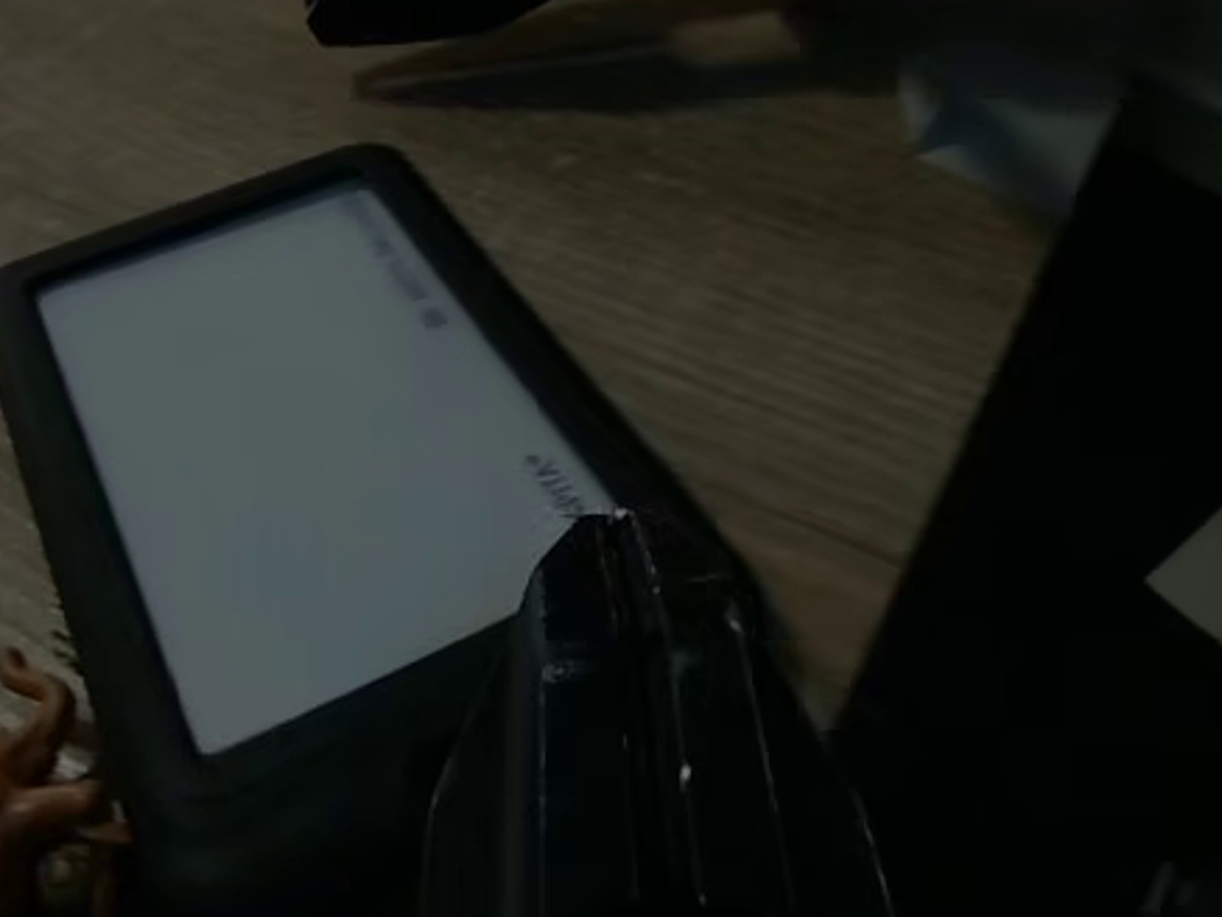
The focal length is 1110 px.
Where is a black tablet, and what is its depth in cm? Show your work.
Location: (308, 445)
Edges: (71, 628), (631, 432)
Span in the image = √((631 − 71)² + (628 − 432)²) = 593 px
True span ≈ 7.0 cm
Depth = focal length × true span / span in the image = 1110 × 7.0 / 593 = 13.1 cm
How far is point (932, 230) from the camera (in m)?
0.166
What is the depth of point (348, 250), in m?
0.165
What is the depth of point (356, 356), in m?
0.151
